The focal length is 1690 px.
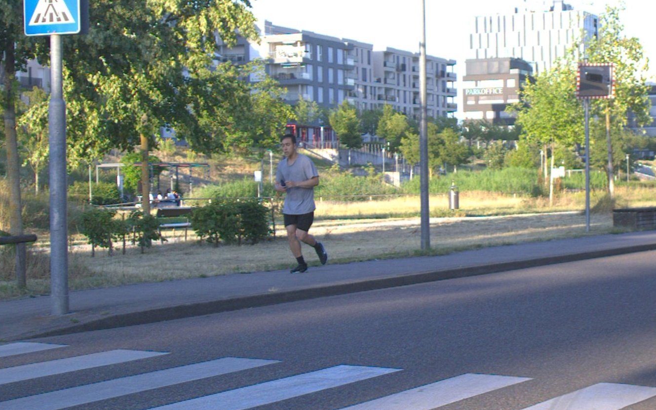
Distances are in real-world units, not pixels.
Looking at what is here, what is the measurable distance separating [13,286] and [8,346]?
4.73 metres

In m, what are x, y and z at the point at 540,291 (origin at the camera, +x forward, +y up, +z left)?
(20.04, -1.01, -2.52)

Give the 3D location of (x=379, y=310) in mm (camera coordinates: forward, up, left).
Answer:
(17425, -1076, -532)

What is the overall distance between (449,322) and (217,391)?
205 inches

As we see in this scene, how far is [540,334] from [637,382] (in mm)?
3220

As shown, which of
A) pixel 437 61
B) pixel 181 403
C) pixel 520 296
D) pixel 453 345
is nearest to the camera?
pixel 181 403

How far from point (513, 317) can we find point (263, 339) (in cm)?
328

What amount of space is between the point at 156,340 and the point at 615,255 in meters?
14.1

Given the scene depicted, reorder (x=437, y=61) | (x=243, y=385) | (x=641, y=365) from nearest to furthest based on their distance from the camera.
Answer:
(x=243, y=385) → (x=641, y=365) → (x=437, y=61)

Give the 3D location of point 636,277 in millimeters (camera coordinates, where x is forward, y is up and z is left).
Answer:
(22622, -959, -4119)

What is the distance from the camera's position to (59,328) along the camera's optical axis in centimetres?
1481

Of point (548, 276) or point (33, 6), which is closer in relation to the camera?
point (33, 6)

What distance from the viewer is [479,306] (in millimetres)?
17874

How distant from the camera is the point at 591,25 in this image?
4953 centimetres

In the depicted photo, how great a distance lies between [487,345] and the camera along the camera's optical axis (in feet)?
46.6

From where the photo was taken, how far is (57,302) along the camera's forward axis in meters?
17.1

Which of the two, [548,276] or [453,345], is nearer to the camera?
[453,345]

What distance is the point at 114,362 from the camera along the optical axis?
42.2 feet

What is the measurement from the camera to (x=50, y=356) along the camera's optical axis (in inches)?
517

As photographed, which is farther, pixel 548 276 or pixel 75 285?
pixel 548 276

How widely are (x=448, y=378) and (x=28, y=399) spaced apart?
3.03 metres

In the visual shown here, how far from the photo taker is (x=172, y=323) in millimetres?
15854

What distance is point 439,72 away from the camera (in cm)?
2540
